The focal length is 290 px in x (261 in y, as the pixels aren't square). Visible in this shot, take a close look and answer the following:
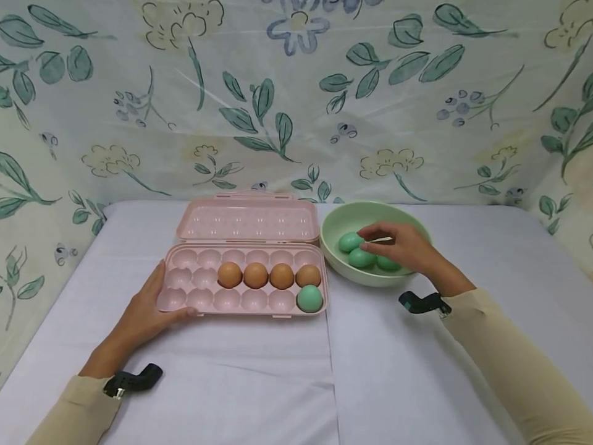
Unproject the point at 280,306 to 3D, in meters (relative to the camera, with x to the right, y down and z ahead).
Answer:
(-0.028, 0.160, 0.498)

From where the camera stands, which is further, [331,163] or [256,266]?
[331,163]

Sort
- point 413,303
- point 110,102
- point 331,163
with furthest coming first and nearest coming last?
point 331,163 → point 110,102 → point 413,303

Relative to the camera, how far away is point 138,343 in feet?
1.372

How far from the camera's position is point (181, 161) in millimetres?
617

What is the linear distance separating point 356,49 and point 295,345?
54.3 cm

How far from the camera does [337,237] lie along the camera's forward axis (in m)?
0.607

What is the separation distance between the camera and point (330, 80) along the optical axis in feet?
1.690

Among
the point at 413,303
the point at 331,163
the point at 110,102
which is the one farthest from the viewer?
the point at 331,163

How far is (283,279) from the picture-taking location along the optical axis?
52.2 cm

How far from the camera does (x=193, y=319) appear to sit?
475mm

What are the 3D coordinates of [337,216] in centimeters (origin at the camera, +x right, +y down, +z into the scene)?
(8.3, -1.4, 60.8)

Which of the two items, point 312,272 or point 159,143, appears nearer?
point 312,272

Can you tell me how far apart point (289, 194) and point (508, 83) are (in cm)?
46.1

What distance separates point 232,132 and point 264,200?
7.84 inches

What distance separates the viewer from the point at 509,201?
2.563ft

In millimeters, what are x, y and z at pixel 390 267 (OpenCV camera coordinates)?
(180, 97, 579)

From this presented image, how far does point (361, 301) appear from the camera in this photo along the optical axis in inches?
21.48

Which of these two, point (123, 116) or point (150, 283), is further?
point (123, 116)

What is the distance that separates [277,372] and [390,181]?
511 mm

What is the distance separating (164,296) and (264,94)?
44.0 cm

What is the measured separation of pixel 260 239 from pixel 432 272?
1.010 feet

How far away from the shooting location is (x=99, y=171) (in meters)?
0.636
